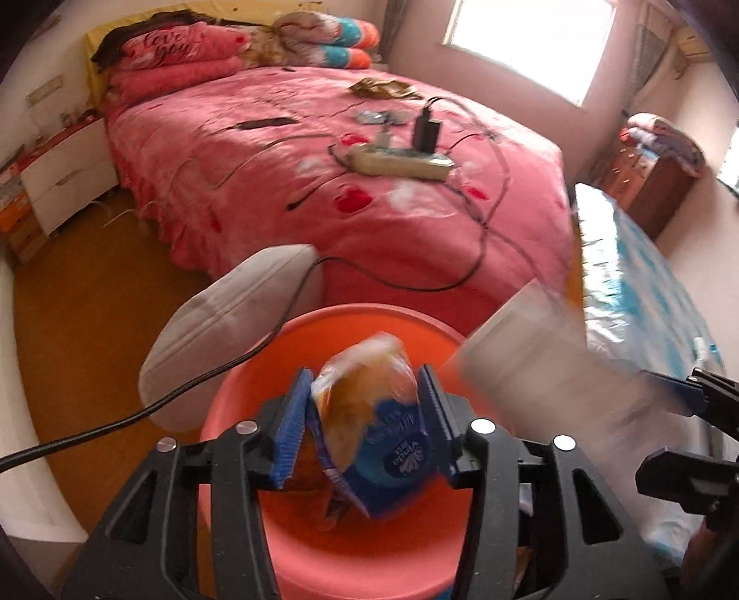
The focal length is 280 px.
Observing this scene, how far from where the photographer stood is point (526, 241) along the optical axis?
0.37 metres

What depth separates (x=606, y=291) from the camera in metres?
0.19

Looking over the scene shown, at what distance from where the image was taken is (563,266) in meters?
0.37

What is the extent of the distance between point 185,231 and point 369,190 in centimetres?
45.5

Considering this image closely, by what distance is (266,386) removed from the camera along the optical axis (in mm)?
178

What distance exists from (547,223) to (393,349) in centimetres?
48.5

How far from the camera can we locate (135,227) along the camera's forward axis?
2.643 ft

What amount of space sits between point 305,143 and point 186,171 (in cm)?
25.7

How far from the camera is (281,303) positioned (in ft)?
0.94

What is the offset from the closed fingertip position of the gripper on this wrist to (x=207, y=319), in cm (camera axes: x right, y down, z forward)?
(-13.8, -1.9, 8.9)

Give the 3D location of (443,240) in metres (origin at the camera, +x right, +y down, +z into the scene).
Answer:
(0.090, -0.071, 0.315)

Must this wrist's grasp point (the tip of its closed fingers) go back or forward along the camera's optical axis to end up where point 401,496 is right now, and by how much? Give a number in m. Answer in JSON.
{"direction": "back", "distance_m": 0.032}

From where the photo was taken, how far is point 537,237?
1.279ft

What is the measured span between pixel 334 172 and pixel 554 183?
634 millimetres

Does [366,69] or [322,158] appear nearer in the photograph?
[322,158]

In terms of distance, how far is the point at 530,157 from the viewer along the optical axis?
70.1 cm

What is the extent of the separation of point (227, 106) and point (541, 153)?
1068 millimetres

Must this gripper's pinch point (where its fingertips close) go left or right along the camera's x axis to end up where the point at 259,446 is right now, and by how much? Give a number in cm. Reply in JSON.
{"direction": "left", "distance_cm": 3.0}

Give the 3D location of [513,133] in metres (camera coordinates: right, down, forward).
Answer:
(0.624, -0.712, 0.924)

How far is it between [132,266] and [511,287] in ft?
3.42

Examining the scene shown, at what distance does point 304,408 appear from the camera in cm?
9.5

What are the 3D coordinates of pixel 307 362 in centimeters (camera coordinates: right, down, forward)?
(-4.3, 4.4, 20.3)

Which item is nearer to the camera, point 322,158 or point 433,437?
point 433,437

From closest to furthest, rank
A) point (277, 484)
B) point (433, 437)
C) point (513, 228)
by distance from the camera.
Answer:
point (277, 484)
point (433, 437)
point (513, 228)

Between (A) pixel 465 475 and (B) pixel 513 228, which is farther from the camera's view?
(B) pixel 513 228

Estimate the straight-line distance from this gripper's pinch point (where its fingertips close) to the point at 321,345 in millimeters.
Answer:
83

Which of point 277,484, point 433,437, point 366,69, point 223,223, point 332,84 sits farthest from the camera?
point 366,69
